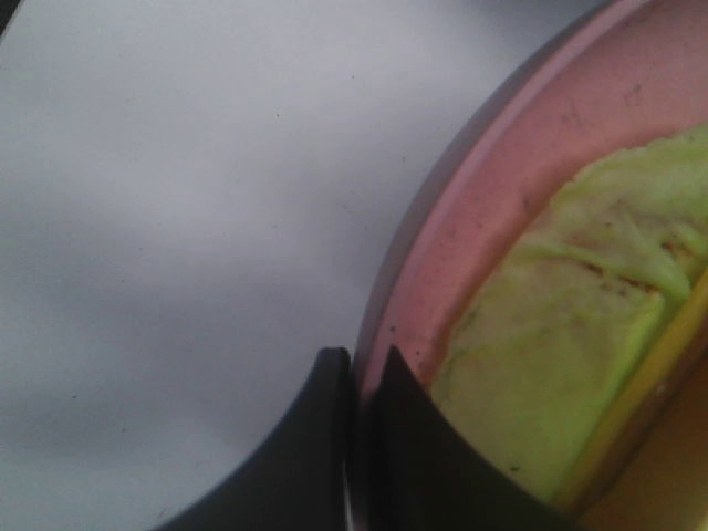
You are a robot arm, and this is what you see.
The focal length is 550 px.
Operator: Of the two, the surface at column 579, row 112 and the surface at column 172, row 132, which is closest to the camera? Answer in a sentence.
Robot: Between the surface at column 579, row 112 and the surface at column 172, row 132, the one that comes first in depth is the surface at column 579, row 112.
Operator: Please compute the straight-line distance between the surface at column 579, row 112 and the surface at column 318, row 276. Answer in a sentence.
Robot: The vector from the surface at column 579, row 112 to the surface at column 318, row 276 has a length of 15.8 centimeters.
Operator: Depth ordering question: the surface at column 454, row 487 in front of the surface at column 42, row 309 relative to the camera? Return a boolean.
Robot: True
Operator: How far apart are the surface at column 17, row 345 and the surface at column 454, row 487 in real space, point to point? Answer in a sentence.
Robot: distance from the surface at column 17, row 345 to the surface at column 454, row 487 is roughly 20.3 centimeters
Operator: Distance from camera to the surface at column 318, row 276: does it exceed 19 centimeters? Return a boolean.
Robot: True
Operator: Tell me the distance from the viewpoint to the surface at column 17, row 345. Answer in a sentence.
Robot: The range from the camera to the surface at column 17, row 345 is 21.4 centimeters.
Operator: How far away from the viewer does the surface at column 678, row 306 sit? Answer in a sentence.
Robot: The surface at column 678, row 306 appears at a camera distance of 13.4 centimeters.
